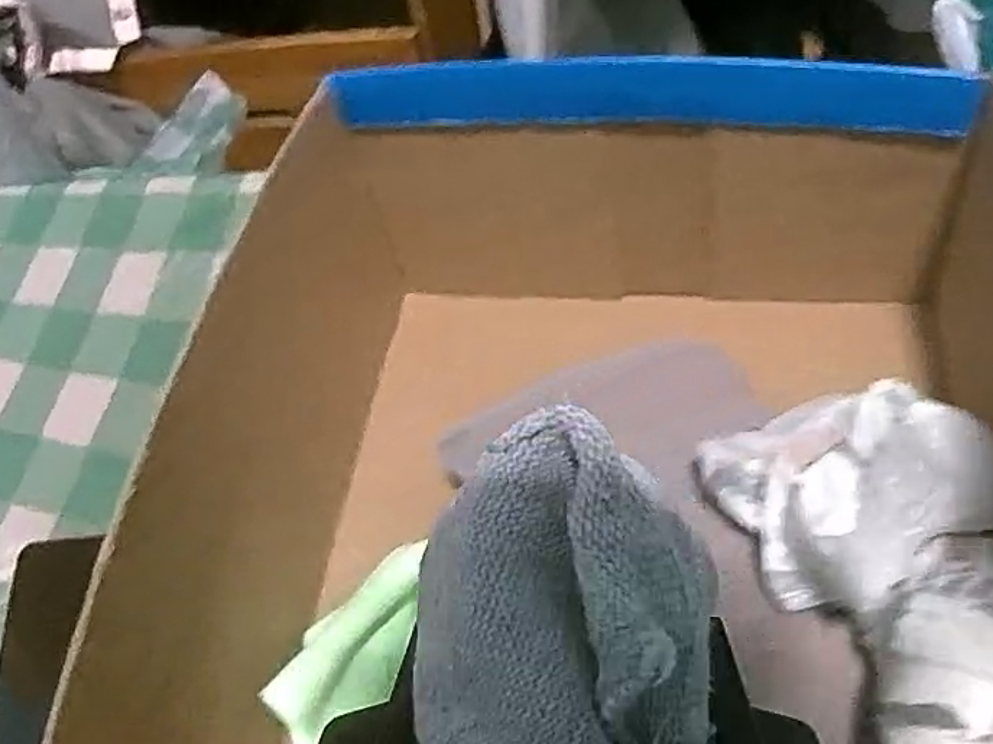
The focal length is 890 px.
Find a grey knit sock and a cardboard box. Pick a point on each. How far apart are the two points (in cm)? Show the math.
Grey knit sock: pixel (554, 668), depth ≈ 8.1 cm
Cardboard box: pixel (655, 249), depth ≈ 33.0 cm
Difference across the image ≈ 9.3 cm
Depth difference = 33.0 − 8.1 = 24.9 cm
Distance = √(difference across the image² + depth difference²) = √(9.3² + 24.9²) = 26.6 cm
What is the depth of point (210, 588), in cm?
22.4
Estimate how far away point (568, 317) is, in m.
0.352
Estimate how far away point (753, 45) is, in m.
0.829
